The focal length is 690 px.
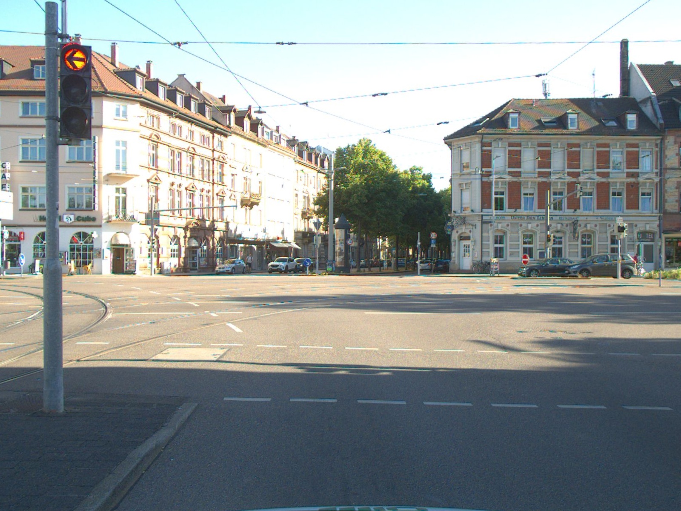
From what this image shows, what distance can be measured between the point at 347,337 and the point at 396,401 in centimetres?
492

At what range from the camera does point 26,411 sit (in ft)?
20.4

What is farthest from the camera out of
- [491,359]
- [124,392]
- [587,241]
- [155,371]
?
[587,241]

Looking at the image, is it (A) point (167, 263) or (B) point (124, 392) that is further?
(A) point (167, 263)

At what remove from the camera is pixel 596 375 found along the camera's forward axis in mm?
8916

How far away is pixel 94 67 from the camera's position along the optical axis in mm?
6144

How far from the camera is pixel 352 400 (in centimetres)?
719

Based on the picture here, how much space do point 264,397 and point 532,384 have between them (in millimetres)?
3225

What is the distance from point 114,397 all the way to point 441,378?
3.89m

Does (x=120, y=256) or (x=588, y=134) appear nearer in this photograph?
(x=588, y=134)

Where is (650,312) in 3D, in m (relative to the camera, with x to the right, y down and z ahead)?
(7.98, 1.39, 17.72)

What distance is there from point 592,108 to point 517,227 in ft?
43.7

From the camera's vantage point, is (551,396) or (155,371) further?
(155,371)

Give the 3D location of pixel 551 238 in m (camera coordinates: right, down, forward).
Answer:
(16.25, -1.25, 53.05)

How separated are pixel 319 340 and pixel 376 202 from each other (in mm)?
57917

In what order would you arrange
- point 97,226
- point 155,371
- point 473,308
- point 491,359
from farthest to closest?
1. point 97,226
2. point 473,308
3. point 491,359
4. point 155,371

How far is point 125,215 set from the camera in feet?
189

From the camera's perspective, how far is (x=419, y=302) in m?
20.1

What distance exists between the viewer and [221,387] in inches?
298

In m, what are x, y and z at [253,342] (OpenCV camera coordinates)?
(-1.39, 1.32, 10.97)

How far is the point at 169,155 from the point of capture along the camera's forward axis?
64256 millimetres

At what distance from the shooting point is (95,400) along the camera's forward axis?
6.73 metres

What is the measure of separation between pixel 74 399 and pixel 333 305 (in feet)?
40.3
